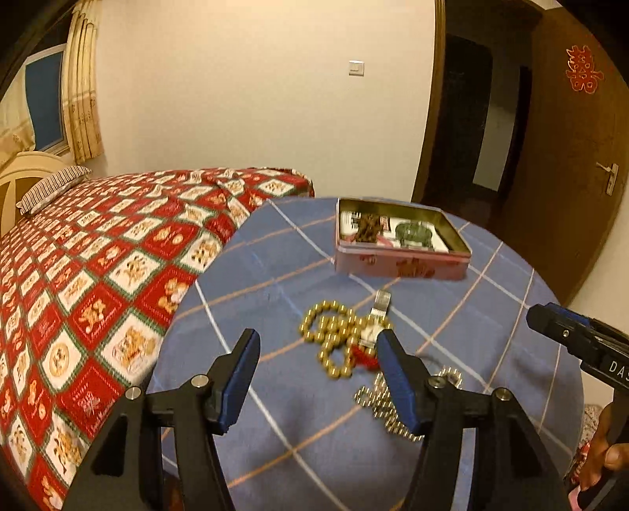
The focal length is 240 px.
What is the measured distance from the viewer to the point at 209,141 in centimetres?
146.8

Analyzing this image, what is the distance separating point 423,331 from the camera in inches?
9.86

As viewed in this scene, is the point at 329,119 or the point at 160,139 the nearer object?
the point at 329,119

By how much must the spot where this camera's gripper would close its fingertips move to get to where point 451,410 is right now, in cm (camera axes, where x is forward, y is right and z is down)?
(-7.2, 4.2, 0.9)

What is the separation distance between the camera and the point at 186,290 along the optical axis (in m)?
0.296

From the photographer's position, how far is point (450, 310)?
0.901 ft

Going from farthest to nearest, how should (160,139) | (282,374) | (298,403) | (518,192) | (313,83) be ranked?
(160,139) > (518,192) > (313,83) > (282,374) > (298,403)

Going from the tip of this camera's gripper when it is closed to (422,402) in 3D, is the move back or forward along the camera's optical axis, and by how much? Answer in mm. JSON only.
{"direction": "back", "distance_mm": 64}

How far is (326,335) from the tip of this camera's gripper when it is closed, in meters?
0.109

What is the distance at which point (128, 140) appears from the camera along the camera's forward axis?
1442mm

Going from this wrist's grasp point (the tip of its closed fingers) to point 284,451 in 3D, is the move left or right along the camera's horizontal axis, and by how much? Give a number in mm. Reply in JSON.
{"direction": "left", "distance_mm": 24}

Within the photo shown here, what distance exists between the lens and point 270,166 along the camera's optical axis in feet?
5.002

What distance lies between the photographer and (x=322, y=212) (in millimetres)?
447

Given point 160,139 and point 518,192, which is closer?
point 518,192

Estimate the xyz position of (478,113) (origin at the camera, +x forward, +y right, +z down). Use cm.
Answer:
(199.0, 198.0, -192.7)

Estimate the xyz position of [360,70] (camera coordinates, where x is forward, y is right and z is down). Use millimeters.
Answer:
(1016, 248, -1145)

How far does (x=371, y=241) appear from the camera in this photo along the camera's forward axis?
1.162 ft

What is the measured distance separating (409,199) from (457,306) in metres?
1.356

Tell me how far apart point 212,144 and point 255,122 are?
39.0cm

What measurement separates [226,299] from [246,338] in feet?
0.570

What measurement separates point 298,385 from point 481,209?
9.512 ft

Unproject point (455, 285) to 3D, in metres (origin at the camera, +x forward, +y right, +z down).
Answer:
(0.312, 0.201, 0.020)

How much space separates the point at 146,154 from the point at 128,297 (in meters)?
2.147

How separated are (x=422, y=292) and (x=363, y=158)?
51.02 inches

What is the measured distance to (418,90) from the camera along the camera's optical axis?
100.8 centimetres

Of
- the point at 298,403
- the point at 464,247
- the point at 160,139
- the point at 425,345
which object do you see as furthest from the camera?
the point at 160,139

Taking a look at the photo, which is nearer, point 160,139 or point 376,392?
point 376,392
